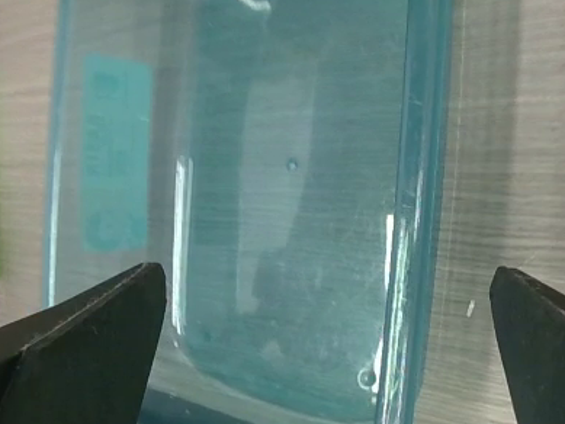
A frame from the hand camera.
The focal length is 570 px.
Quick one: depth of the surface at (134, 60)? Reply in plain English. The surface at (134, 60) sits about 38.3 centimeters away.
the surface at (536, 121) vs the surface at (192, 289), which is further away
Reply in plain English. The surface at (192, 289) is further.
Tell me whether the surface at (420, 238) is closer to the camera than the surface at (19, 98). Yes
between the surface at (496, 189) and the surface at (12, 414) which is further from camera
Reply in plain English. The farther one is the surface at (496, 189).
